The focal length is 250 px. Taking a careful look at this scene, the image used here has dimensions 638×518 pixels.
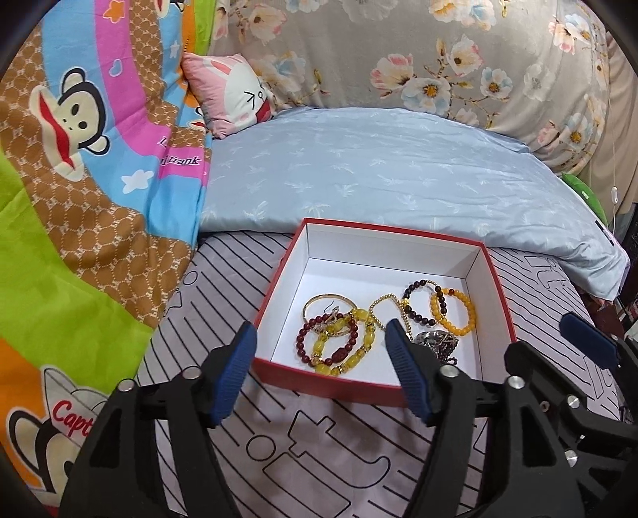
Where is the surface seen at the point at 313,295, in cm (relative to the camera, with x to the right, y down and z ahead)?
(-0.6, 4.3, 28.6)

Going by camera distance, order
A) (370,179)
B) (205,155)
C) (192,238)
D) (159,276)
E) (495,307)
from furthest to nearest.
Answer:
1. (205,155)
2. (370,179)
3. (192,238)
4. (159,276)
5. (495,307)

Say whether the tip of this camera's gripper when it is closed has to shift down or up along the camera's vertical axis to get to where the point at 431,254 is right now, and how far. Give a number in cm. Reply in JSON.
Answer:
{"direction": "up", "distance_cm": 4.0}

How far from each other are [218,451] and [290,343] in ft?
0.440

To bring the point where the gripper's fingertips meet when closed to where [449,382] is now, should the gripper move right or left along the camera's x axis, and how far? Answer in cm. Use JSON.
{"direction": "right", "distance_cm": 4.3}

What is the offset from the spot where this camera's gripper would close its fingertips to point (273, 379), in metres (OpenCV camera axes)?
(-0.038, 0.068, 0.058)

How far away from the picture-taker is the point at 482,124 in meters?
0.825

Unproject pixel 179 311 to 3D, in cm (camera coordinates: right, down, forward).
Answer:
(-17.3, 6.5, 26.3)

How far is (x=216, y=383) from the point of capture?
68 millimetres

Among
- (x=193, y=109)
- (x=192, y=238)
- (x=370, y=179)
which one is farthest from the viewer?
(x=193, y=109)

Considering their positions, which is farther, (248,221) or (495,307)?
(248,221)

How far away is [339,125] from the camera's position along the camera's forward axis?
2.422ft

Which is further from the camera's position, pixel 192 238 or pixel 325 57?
pixel 325 57

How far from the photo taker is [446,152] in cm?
60.5

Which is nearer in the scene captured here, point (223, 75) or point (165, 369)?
point (165, 369)

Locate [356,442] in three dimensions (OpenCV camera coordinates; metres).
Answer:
(0.032, 0.156, 0.164)

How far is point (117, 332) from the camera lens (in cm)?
21.3

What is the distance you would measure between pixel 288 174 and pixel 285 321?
29.4 cm

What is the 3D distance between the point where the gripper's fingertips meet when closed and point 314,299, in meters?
0.149

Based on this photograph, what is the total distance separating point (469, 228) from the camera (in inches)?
12.86

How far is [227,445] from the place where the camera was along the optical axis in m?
0.157

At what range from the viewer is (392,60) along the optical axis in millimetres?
703

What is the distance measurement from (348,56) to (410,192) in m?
0.753

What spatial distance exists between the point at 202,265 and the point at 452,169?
1.832 feet

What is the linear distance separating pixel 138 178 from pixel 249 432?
1.354 feet

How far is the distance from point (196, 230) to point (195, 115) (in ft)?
1.530

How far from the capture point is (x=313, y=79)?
0.814 meters
